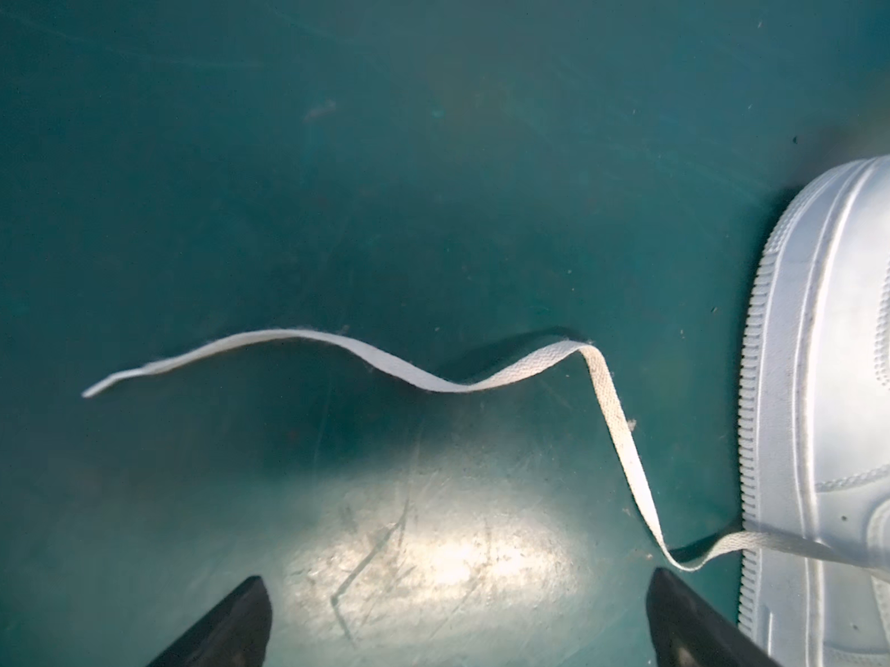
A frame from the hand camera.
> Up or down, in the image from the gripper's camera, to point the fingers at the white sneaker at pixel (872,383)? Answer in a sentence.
Head up to aim at the white sneaker at pixel (872,383).
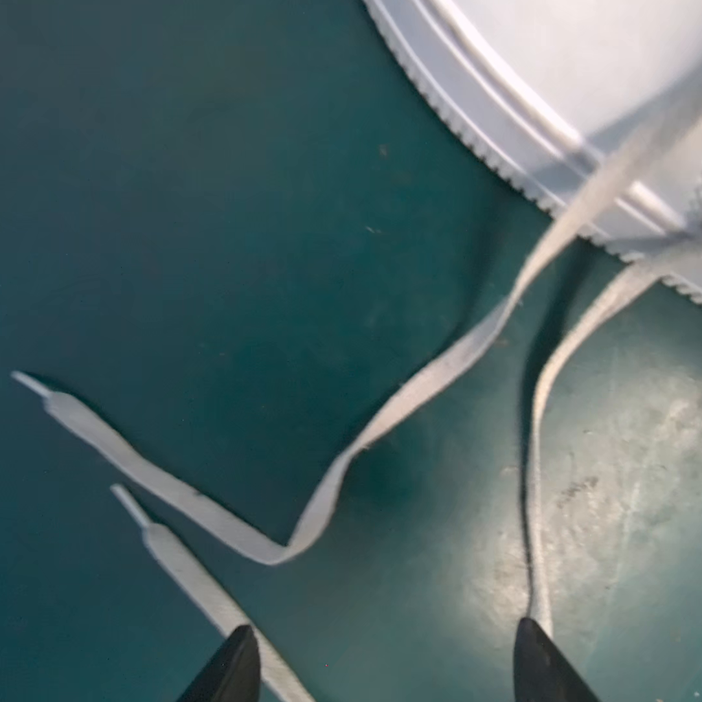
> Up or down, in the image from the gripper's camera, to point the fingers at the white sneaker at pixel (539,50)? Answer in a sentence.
Head up to aim at the white sneaker at pixel (539,50).
